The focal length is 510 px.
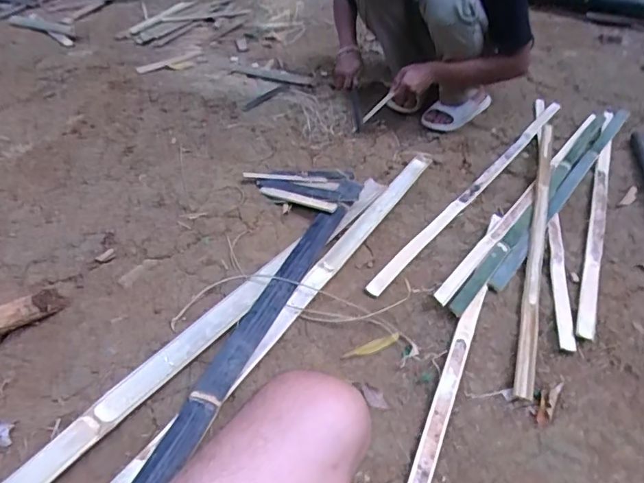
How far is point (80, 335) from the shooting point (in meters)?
0.95

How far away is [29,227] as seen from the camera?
1.13 meters

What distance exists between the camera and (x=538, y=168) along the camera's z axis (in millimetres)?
1327

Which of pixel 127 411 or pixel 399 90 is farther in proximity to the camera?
pixel 399 90

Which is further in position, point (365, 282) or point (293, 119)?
point (293, 119)

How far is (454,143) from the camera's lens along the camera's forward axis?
1.49m

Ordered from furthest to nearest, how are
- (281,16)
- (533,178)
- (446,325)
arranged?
1. (281,16)
2. (533,178)
3. (446,325)

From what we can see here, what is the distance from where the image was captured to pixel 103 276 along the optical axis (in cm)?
104.6

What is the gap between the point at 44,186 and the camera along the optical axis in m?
1.23

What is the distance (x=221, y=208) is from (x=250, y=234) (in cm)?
9.0

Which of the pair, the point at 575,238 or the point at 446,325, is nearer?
the point at 446,325

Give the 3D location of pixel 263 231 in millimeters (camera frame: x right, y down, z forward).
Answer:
(-136, -23, 1177)

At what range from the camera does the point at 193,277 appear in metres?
1.05

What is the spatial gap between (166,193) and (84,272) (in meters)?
0.27

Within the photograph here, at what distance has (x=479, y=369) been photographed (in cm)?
92.4

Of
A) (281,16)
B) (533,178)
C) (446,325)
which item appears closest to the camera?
(446,325)

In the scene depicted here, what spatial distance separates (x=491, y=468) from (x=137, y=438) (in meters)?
0.56

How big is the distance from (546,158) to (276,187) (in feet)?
2.40

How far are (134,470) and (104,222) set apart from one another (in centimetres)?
56.8

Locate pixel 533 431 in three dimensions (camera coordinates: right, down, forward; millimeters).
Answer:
(349, 314, 843)

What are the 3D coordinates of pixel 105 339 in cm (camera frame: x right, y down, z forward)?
(-39.9, 18.2, 94.3)

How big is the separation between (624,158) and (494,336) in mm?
855

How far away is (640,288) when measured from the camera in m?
1.04
